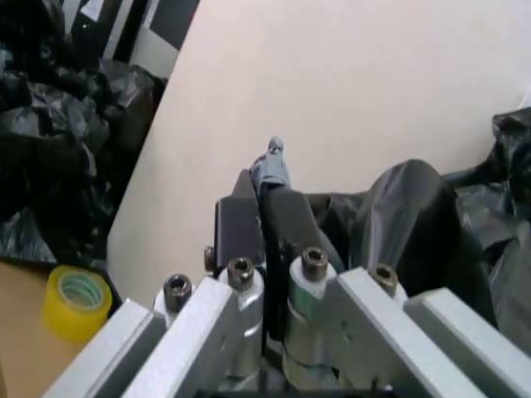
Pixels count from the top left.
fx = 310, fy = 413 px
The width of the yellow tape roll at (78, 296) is 11 cm.
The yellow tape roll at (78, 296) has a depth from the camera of 60 cm.
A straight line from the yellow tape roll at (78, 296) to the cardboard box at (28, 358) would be 14 cm long.
